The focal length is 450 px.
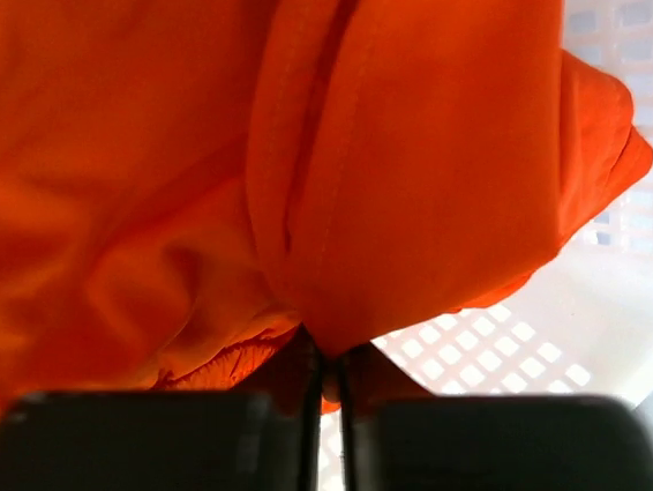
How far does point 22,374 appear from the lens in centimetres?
11.2

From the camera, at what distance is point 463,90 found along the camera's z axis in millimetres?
115

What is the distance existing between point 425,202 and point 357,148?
2.2 cm

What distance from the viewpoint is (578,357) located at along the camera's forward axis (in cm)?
18.7

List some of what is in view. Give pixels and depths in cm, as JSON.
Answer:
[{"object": "orange shorts", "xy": [193, 148], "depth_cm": 11.4}, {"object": "basket", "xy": [608, 310], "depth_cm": 18.4}]

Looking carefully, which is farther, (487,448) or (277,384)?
(277,384)

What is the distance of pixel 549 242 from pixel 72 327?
12.8 cm

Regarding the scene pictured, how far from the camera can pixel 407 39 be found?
0.353ft

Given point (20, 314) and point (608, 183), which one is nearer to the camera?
point (20, 314)

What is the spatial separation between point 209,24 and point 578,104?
0.105m

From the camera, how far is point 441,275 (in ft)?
0.375

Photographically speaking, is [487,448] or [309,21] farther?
[309,21]

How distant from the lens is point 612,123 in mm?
138

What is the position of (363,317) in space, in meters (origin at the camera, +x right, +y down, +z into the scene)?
(0.009, 0.018, 0.111)

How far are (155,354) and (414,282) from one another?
0.069 m

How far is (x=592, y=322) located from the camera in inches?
7.36

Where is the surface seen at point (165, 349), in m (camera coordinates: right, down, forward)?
(-0.042, 0.027, 0.117)

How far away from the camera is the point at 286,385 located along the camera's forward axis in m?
0.080
